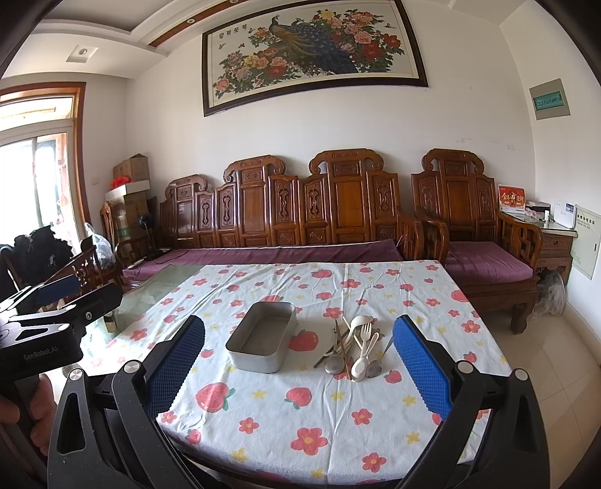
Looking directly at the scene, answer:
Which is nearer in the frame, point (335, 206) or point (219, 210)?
point (335, 206)

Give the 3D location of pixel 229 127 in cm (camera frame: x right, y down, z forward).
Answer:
(-56.8, -103.4, 163.4)

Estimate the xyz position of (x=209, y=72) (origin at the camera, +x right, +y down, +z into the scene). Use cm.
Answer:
(-79.3, -160.1, 146.3)

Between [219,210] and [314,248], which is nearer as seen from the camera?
[314,248]

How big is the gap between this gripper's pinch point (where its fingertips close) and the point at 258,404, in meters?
0.349

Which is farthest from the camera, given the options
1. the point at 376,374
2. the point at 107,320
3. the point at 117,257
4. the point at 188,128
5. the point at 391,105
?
the point at 188,128

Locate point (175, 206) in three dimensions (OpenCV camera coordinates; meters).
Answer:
(-1.163, -0.441, 1.922)

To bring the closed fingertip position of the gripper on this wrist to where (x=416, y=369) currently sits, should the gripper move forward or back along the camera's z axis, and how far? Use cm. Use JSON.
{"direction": "back", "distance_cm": 4.3}

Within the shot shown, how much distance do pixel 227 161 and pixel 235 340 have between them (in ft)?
5.333

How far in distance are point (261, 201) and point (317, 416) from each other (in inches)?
61.10

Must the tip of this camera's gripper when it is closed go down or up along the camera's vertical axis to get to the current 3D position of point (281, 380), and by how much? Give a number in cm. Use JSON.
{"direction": "down", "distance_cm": 22.2}

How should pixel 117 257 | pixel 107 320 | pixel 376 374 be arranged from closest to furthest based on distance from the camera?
pixel 376 374
pixel 107 320
pixel 117 257

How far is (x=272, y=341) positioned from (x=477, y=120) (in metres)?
1.956

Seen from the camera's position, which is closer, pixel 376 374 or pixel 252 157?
pixel 376 374

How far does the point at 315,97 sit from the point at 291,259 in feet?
3.907

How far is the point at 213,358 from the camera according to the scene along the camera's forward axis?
492mm

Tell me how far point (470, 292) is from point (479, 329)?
543mm

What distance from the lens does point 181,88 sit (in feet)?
5.193

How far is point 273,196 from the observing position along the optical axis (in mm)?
1665

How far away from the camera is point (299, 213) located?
162.8 centimetres

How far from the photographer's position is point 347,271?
0.887 meters

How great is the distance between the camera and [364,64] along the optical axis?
1.217m

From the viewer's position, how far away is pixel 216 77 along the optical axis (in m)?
1.474

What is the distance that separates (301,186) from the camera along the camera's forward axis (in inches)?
63.36

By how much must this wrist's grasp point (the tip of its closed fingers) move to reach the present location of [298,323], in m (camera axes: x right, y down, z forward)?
(-0.002, 0.153, 0.480)

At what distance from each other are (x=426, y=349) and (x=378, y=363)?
40.5 centimetres

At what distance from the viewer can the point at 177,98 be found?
1.626m
